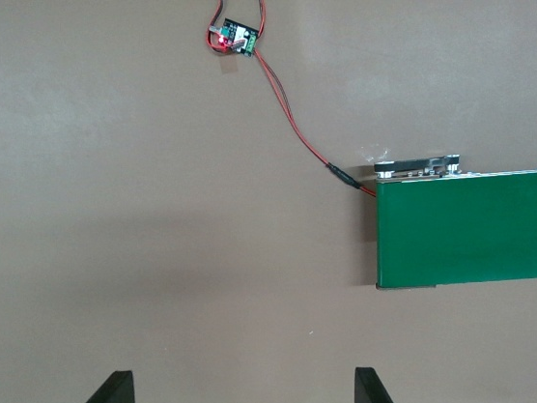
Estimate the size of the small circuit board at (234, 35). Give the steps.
Actual size ≈ 4.9 cm
Endpoints: (220, 30), (254, 44)
Size in pixels = √((254 − 220)² + (44 − 30)²) = 37 px
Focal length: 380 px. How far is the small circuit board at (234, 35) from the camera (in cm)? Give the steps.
Depth = focal length × actual size / size in pixels = 380 × 4.9 / 37 = 50.3 cm
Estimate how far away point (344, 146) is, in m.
0.55
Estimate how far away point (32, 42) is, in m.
0.52
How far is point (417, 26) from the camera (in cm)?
50.6
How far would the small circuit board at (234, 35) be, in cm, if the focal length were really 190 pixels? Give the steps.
Depth = focal length × actual size / size in pixels = 190 × 4.9 / 37 = 25.2 cm
